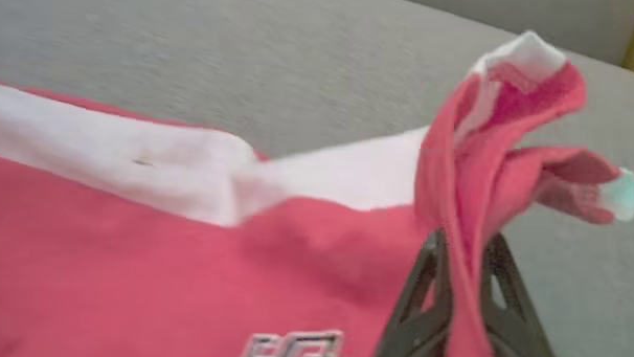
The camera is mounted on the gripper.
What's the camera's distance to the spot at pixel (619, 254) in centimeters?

23.6 cm

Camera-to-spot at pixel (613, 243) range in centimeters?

23.8 cm

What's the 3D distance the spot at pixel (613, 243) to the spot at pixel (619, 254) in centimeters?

0.6 cm

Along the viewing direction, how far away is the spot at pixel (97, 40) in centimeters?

28.2 cm

